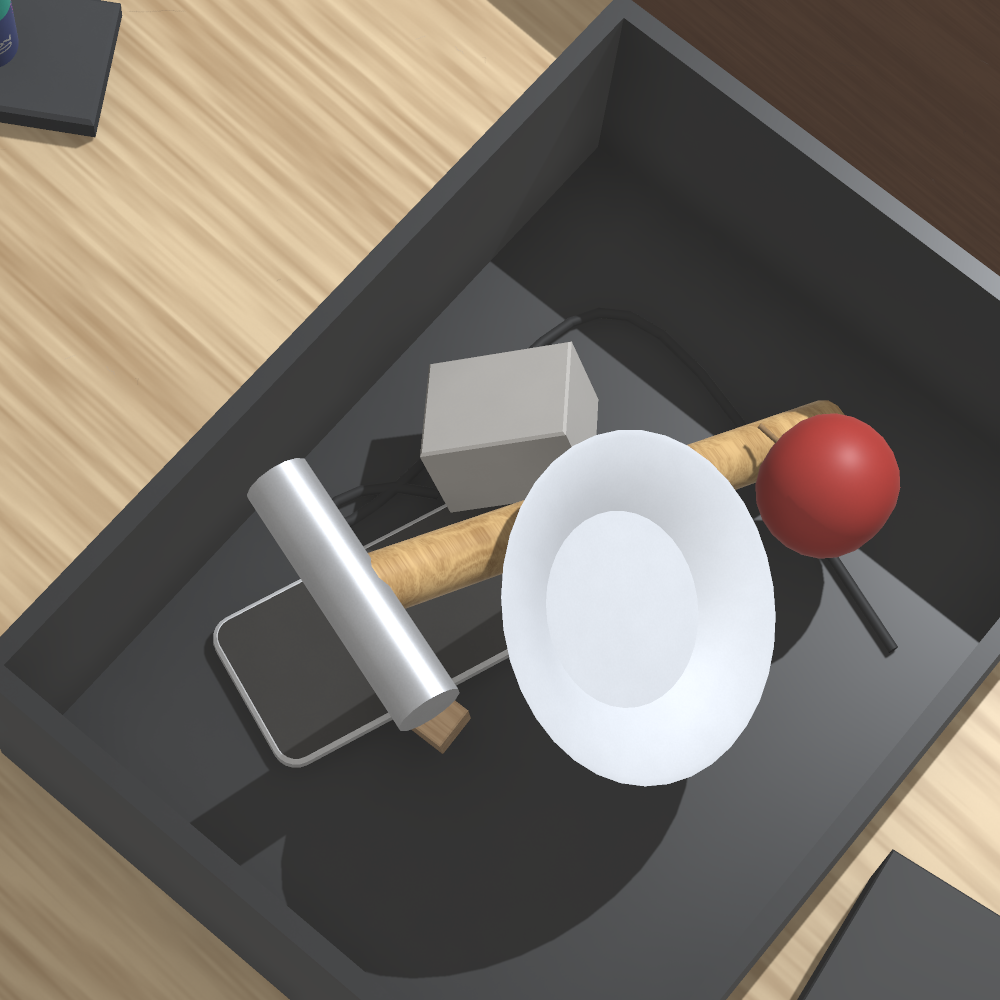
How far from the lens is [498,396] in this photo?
3.985ft

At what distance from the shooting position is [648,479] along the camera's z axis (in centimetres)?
116.1

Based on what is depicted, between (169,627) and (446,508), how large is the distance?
131mm

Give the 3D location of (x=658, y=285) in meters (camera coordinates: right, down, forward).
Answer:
(0.072, -0.098, 1.306)

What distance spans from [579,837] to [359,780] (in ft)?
0.32

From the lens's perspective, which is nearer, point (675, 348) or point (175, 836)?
point (175, 836)

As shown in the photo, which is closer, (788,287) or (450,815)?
(450,815)

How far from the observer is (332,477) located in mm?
1262

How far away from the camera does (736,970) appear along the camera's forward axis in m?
1.08

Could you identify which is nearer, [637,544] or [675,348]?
[637,544]

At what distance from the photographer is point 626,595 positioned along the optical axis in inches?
45.53

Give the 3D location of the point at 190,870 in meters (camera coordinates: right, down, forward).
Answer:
(-0.120, 0.143, 1.107)

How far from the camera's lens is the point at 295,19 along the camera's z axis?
134.7 cm

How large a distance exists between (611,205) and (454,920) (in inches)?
13.48

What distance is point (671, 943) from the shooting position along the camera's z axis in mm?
1198

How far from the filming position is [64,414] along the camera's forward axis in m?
1.27

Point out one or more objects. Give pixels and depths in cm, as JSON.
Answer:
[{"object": "block", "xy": [503, 422], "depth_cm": 120.5}]
